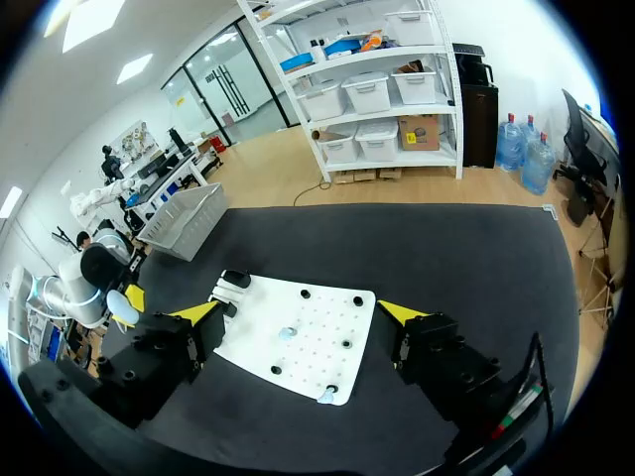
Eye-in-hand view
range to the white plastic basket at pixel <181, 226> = 675 mm
